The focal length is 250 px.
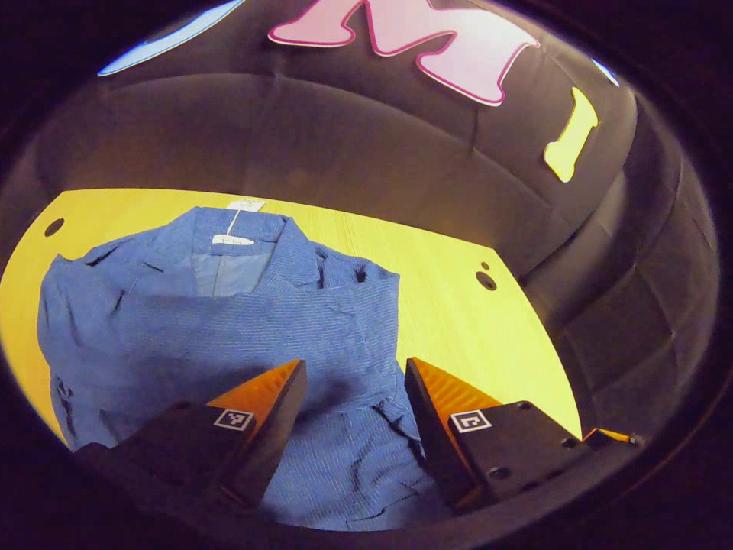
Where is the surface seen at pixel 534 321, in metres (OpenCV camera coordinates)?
(0.377, 0.114, 0.444)

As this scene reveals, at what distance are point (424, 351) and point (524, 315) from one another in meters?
0.32

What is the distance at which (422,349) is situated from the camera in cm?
28.2

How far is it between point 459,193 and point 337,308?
0.38 metres

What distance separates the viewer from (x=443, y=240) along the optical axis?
53.6 centimetres

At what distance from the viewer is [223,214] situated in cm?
31.6

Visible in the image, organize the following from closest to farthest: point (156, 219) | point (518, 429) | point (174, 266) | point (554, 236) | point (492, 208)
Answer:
point (518, 429) < point (174, 266) < point (156, 219) < point (492, 208) < point (554, 236)

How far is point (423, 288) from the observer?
376 mm

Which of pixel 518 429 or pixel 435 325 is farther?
pixel 435 325

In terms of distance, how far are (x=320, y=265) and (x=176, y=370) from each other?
0.753 ft

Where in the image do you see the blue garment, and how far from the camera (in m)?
[210, 328], 0.177 m

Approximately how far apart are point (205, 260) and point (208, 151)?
0.717 feet

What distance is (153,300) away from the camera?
0.18 meters

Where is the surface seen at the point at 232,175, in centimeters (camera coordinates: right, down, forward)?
(-22.7, -19.6, 34.1)

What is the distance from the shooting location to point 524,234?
59.4 cm

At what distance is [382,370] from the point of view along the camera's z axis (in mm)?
225

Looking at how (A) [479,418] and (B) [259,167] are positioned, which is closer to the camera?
(A) [479,418]

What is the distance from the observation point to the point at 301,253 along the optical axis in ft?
1.04
